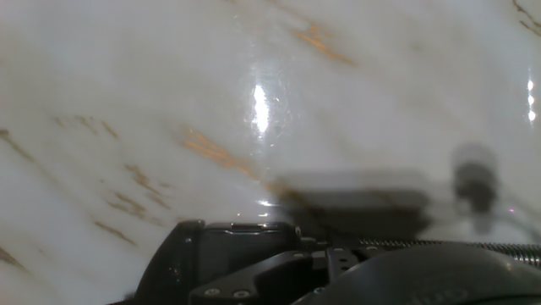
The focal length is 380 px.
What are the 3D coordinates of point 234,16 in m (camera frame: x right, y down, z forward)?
(-0.026, -0.085, 0.238)

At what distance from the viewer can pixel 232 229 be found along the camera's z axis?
0.201m

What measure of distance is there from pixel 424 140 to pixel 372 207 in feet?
0.174

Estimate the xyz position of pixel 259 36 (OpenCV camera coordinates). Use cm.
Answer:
(-1.0, -7.3, 23.8)

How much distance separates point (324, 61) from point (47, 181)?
0.613 feet

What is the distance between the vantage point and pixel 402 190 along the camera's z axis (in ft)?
0.784

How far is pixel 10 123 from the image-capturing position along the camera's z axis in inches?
9.35

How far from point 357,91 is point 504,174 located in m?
0.105

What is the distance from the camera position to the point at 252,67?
0.239 m

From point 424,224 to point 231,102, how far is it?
0.143m

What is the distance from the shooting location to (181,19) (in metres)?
0.238

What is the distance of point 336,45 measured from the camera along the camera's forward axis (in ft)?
0.782

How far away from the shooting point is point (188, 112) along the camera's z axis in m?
0.238

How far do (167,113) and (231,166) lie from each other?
0.169ft

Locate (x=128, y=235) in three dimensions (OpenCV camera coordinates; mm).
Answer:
(-92, 50, 238)

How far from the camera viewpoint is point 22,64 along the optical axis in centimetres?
23.8

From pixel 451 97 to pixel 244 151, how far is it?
0.133 meters

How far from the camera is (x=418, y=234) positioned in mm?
239
